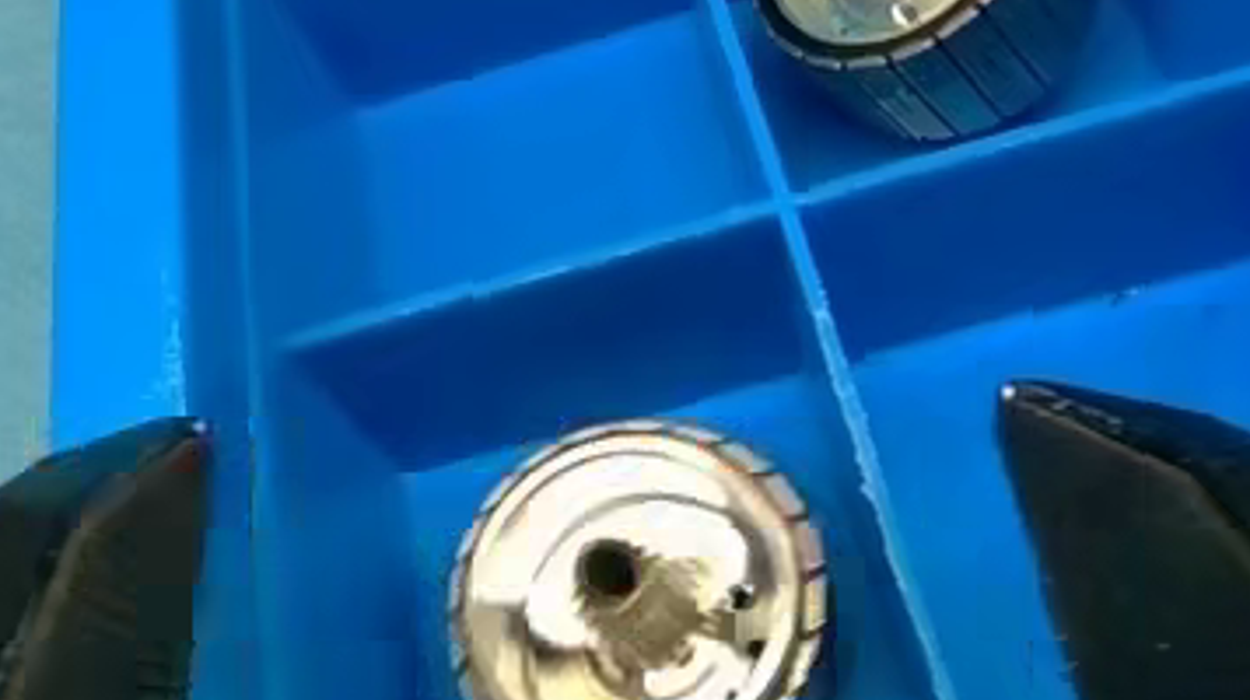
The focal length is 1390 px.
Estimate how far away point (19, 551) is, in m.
0.077
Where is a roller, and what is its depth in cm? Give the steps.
Location: (642, 614)
Opposite edges: (449, 610), (828, 610)
Size in the image = 828 - 449 = 379 px
Actual size: about 3.5 cm
Distance from the camera = focal length * actual size / size in the image = 1390 * 3.5 / 379 = 12.8 cm
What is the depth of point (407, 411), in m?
0.149
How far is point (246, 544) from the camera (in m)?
0.117
